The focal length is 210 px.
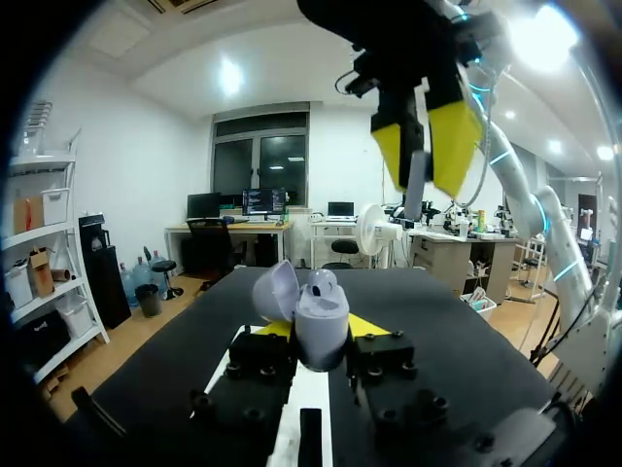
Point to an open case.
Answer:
[323, 309]

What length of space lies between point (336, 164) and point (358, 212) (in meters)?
0.74

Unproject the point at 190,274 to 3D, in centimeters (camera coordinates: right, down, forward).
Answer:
(-188.3, 53.8, 252.3)

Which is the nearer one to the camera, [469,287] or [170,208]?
[469,287]

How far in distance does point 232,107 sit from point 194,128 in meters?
0.73

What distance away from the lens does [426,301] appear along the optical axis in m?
0.44

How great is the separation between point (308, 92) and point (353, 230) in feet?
6.51

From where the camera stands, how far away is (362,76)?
0.11m

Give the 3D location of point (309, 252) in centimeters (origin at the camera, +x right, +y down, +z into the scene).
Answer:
(-14.7, 20.0, 281.1)

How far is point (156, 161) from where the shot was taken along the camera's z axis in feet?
6.19

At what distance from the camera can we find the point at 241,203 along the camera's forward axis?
3.06 meters

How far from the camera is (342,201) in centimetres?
264.5

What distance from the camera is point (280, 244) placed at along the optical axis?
215.7cm

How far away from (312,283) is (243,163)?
333.1 cm

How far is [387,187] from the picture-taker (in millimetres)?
2763

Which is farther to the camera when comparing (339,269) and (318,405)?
(339,269)

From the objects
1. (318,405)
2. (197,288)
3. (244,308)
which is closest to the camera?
(318,405)

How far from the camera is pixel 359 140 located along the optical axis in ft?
8.82
